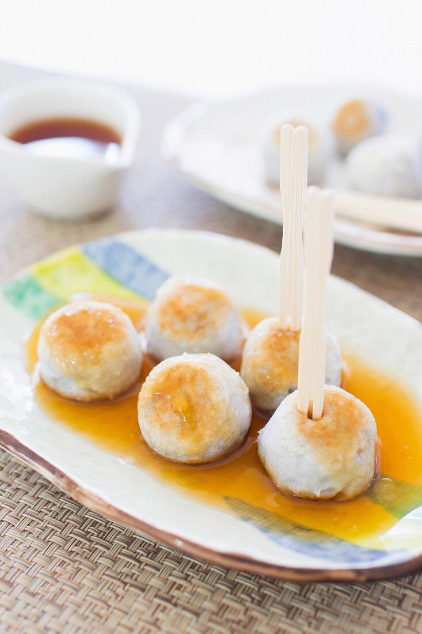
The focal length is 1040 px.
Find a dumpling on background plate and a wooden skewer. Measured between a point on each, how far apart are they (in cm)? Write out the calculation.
Dumpling on background plate: pixel (314, 154), depth ≈ 46.4 cm
Wooden skewer: pixel (314, 301), depth ≈ 29.6 cm
Gap in the image plane ≈ 6.9 cm
Depth gap = 46.4 − 29.6 = 16.8 cm
Total distance = √(gap in the image plane² + depth gap²) = √(6.9² + 16.8²) = 18.2 cm
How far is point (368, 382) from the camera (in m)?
0.360
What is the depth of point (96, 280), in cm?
41.2
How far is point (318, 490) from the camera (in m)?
0.316
